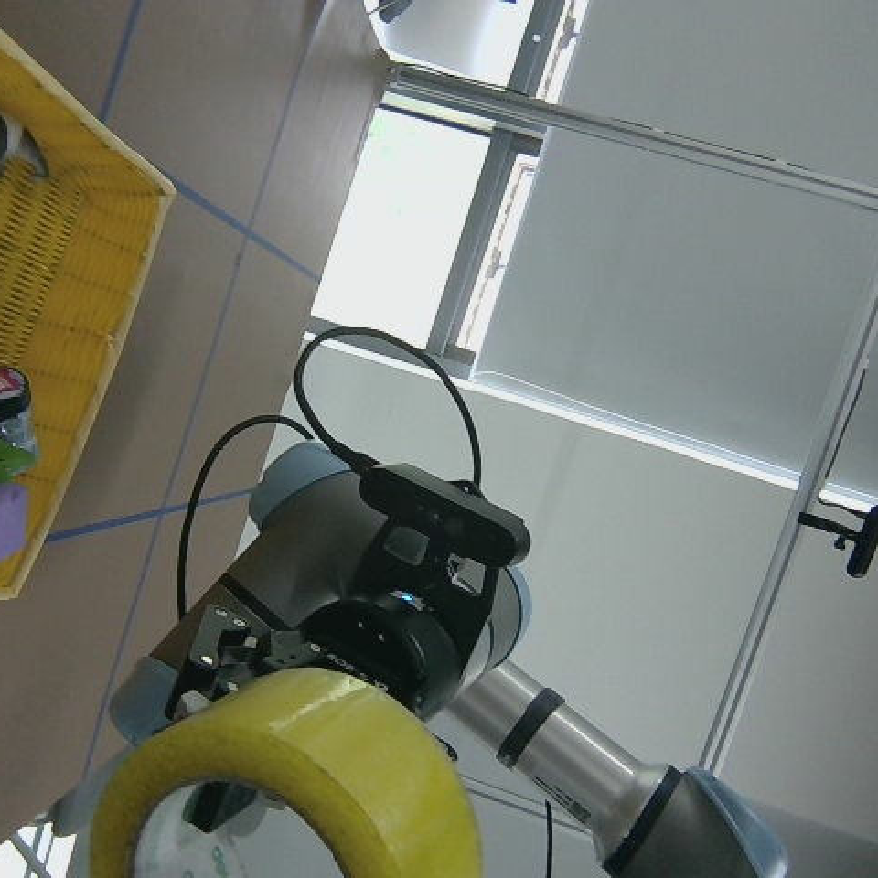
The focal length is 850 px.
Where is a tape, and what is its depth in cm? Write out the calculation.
Pixel: (311, 736)
Endpoints: (116, 772), (454, 772)
Span in the image = 454 − 116 = 338 px
Physical span ≈ 9.7 cm
Depth = focal length × physical span ÷ span in the image = 850 × 9.7 ÷ 338 = 24.4 cm
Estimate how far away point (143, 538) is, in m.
1.12
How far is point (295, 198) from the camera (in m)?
1.25
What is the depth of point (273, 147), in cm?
111.3
